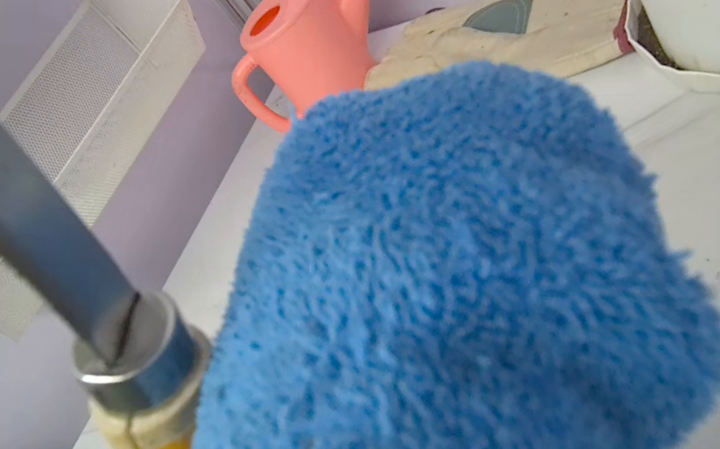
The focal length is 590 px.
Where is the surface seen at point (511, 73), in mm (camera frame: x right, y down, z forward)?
(19, -18, 80)

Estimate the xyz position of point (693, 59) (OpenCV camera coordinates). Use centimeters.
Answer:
(20.2, -9.3, 38.6)

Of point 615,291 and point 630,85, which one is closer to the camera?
point 615,291

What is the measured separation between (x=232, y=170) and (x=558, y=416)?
2.238 ft

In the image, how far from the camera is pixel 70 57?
58.2 cm

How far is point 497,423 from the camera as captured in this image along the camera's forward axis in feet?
0.183

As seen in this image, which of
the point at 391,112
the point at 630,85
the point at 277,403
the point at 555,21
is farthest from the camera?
the point at 555,21

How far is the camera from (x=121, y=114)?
0.506m

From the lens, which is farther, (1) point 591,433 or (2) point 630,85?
(2) point 630,85

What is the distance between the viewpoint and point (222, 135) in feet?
2.510

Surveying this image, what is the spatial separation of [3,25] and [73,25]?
0.065 meters

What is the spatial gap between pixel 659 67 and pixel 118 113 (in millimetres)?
416

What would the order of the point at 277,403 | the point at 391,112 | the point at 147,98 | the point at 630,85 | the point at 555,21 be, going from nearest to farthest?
the point at 277,403 → the point at 391,112 → the point at 630,85 → the point at 555,21 → the point at 147,98

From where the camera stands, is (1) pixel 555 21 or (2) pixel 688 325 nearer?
(2) pixel 688 325

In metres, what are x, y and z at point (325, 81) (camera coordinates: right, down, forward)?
(-0.038, -0.132, 0.591)

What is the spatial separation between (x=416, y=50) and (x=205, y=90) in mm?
300

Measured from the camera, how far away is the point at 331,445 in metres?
0.053

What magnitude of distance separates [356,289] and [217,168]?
0.729 m

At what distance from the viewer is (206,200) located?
0.745 metres

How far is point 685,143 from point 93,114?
0.509 m

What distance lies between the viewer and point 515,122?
2.92 inches

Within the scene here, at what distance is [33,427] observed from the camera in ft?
1.936

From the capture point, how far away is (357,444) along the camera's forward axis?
0.053 m
